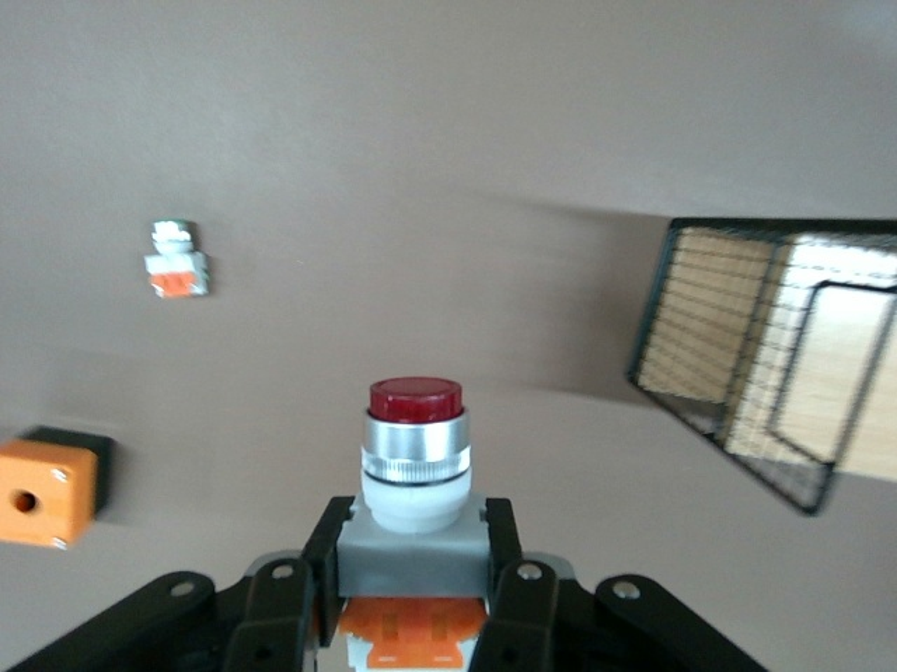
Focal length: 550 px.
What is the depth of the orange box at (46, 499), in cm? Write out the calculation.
Actual span ≈ 8.5 cm
Edge pixels: (43, 546), (50, 444)
Span in pixels = √((50 − 43)² + (546 − 444)²) = 102 px
Distance from the camera = focal length × actual span ÷ span in pixels = 550 × 8.5 ÷ 102 = 45.8 cm
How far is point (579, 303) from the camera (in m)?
0.503
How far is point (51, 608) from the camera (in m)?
0.541
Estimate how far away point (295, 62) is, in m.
0.441
